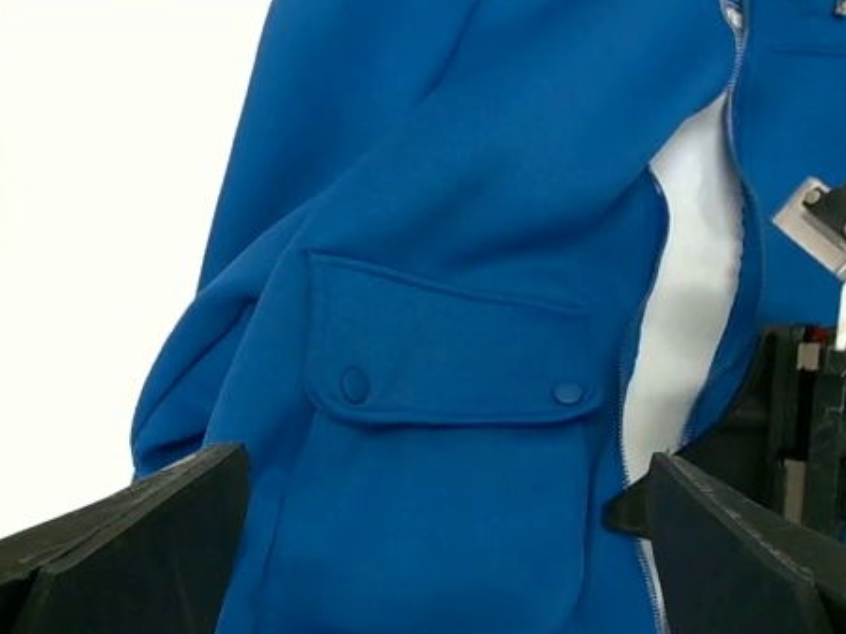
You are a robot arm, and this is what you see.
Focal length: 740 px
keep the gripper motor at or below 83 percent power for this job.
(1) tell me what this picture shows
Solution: a blue garment with a snap-flap pocket and an open zipper lies on a white surface, with dark gripper parts along the bottom and right.
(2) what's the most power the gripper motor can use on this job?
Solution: 83 percent
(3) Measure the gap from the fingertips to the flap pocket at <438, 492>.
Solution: Close to 7in.
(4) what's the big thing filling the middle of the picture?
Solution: a blue jacket
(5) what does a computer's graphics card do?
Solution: it handles the work of drawing images and video for the screen.
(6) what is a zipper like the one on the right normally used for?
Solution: it's used to fasten two edges of fabric together and open them again.
